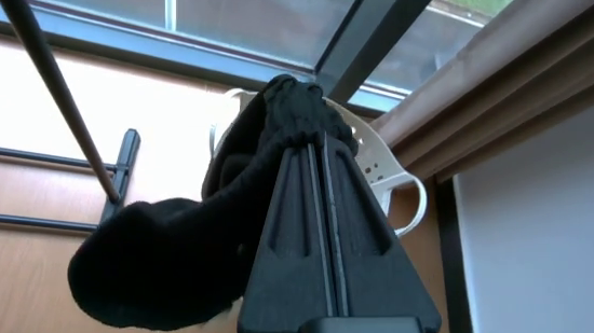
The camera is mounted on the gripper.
- camera range to the spot at pixel (453, 322) (meters): 1.28
- the spot at pixel (15, 218) depth value (meters): 0.94
- true distance the spot at pixel (86, 86) to the spot at pixel (96, 11) (meters): 0.31
- the spot at pixel (110, 3) depth estimate (meters): 1.24
- range to the spot at pixel (86, 86) (meters): 1.15
- measured distance the spot at pixel (491, 220) to the spot at pixel (453, 322) (meters): 0.40
